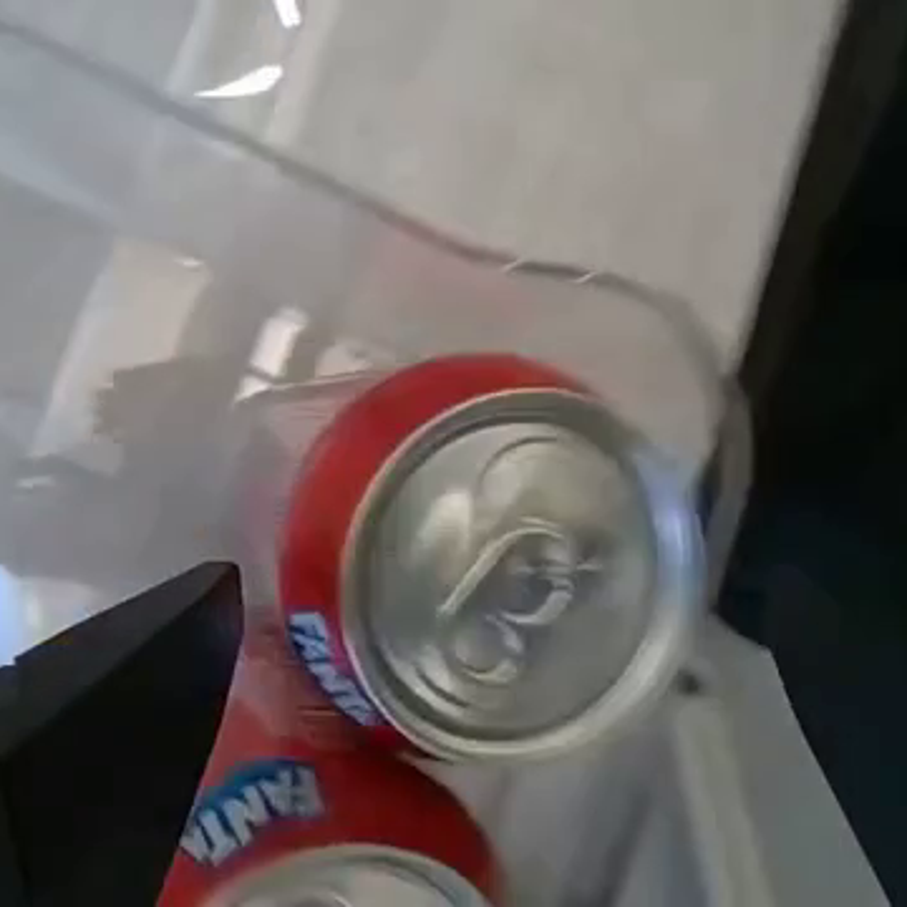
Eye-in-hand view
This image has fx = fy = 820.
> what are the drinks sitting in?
a clear plastic container
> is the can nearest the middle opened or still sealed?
It looks still sealed, with the tab lying flat on the lid.
> What's the remaining forward stroke to the red can near (487, 568) in cm? Just the number.
1.4
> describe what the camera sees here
Two red Fanta cans seen from above in a clear plastic container, with dark gripper fingers at the sides of the view.
> Quick one: lateral offset from the jaws to the red can near (487, 568) in cm? Just the number. Count right as positive.
-0.3
